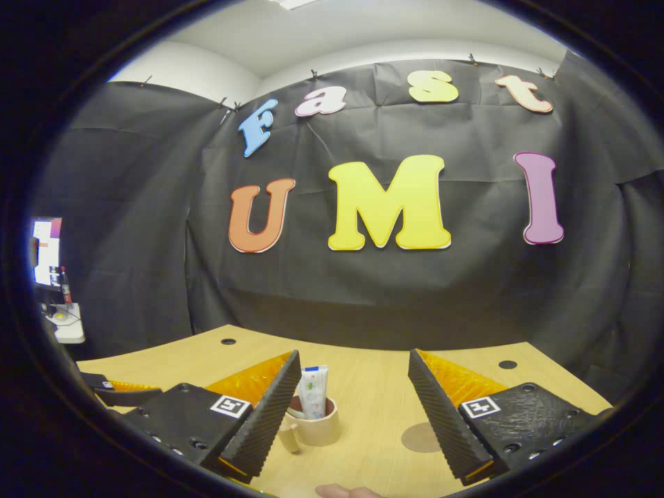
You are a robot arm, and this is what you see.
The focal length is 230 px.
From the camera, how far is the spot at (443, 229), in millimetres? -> 546 millimetres
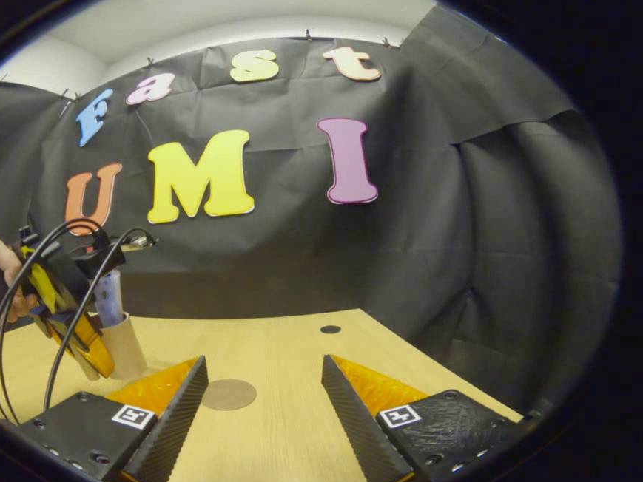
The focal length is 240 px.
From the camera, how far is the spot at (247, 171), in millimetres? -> 665 millimetres
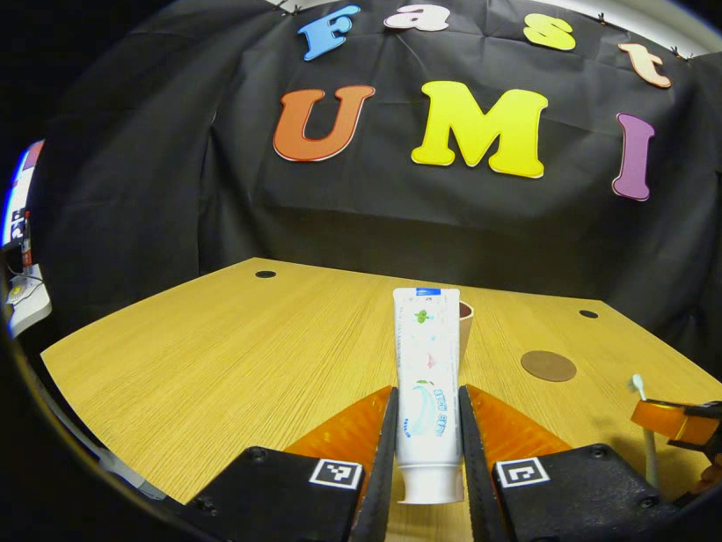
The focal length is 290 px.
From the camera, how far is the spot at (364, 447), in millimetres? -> 88 millimetres
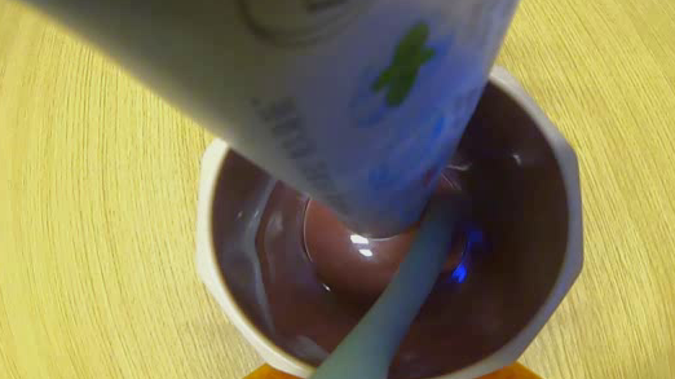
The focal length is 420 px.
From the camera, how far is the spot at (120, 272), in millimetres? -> 220 millimetres
